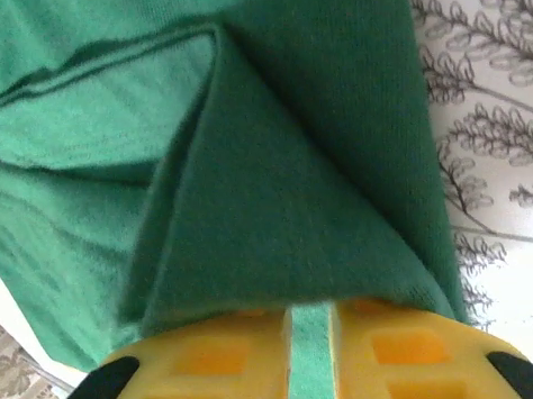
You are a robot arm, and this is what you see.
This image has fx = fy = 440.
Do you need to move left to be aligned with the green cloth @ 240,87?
Yes.
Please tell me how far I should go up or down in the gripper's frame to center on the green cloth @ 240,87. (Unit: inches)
Up by 1.8 inches.
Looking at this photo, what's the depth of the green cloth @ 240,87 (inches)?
3.1 inches.
